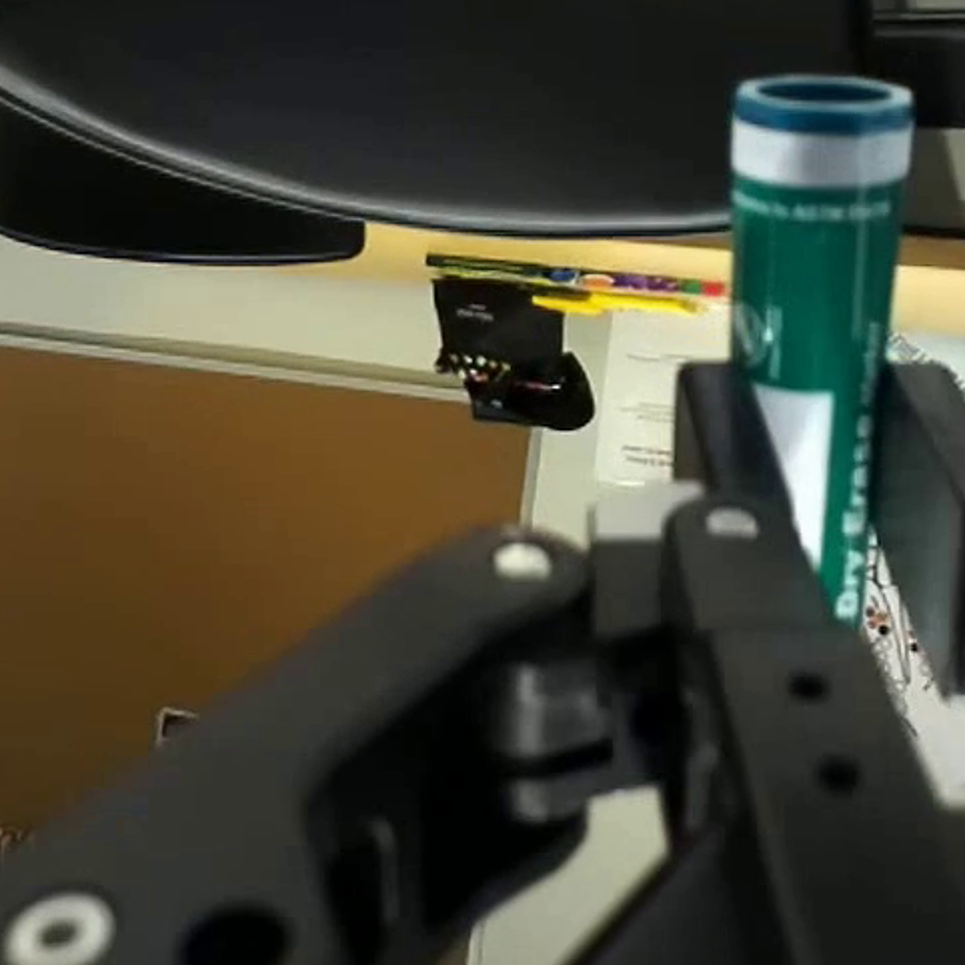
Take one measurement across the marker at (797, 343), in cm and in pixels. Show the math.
Physical size: about 1.6 cm
Edges: (732, 337), (885, 352)
Size in pixels = sqrt((885 - 732)^2 + (352 - 337)^2) = 154 px
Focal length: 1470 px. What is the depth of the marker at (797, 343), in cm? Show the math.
Depth = focal length * physical size / size in pixels = 1470 * 1.6 / 154 = 15.3 cm
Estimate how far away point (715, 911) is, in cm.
8.6
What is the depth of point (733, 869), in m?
0.09
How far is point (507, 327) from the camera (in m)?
2.22
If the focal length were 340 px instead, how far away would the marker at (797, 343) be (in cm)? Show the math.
Depth = focal length * physical size / size in pixels = 340 * 1.6 / 154 = 3.5 cm
